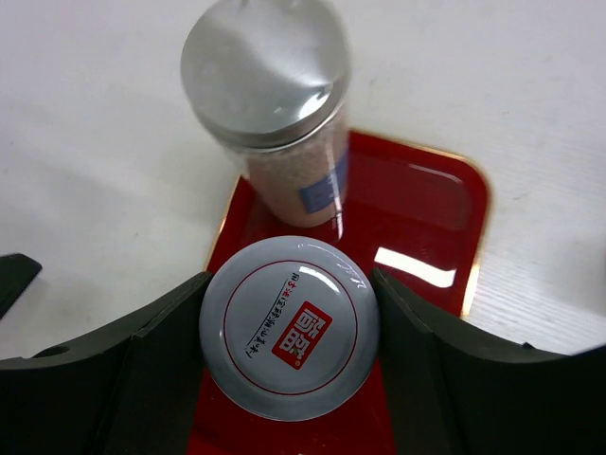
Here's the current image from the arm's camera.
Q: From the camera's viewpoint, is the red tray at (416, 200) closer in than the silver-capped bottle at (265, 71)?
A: nope
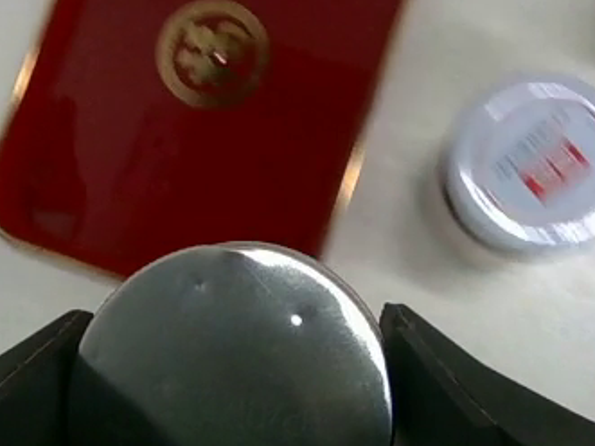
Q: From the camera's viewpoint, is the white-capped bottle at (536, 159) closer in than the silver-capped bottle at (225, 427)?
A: nope
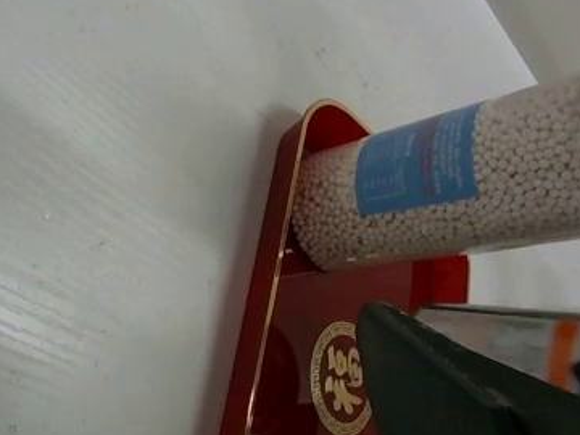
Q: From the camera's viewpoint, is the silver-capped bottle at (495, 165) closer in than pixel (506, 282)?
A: yep
